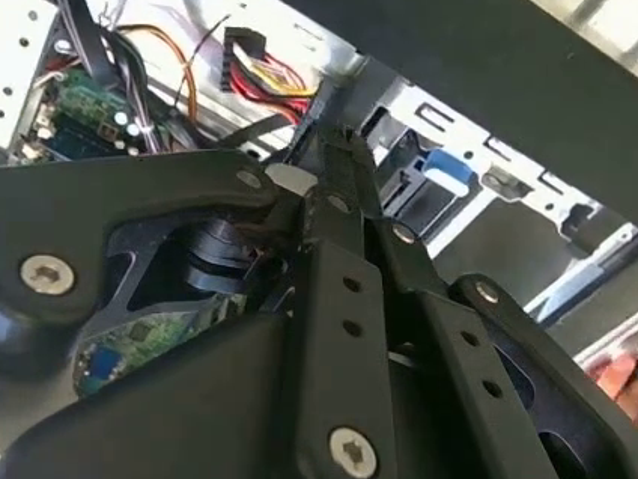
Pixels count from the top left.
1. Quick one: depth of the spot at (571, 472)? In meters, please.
The spot at (571, 472) sits about 0.100 m away.
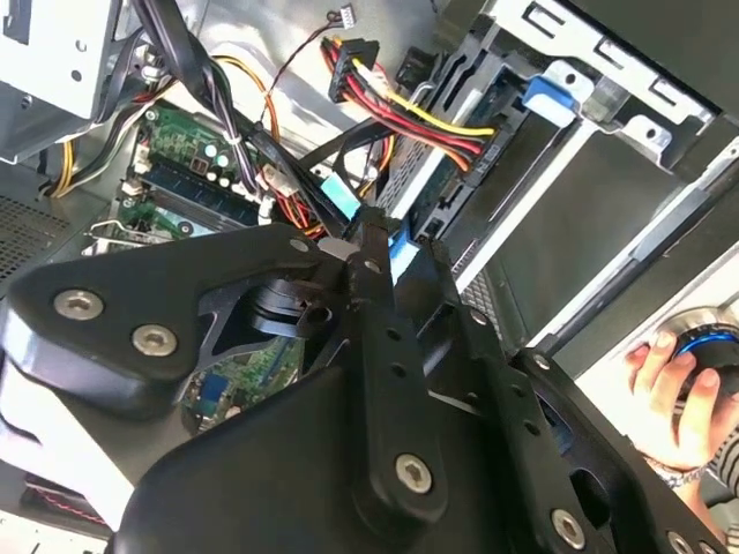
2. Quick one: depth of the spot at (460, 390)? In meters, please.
The spot at (460, 390) sits about 0.099 m away.
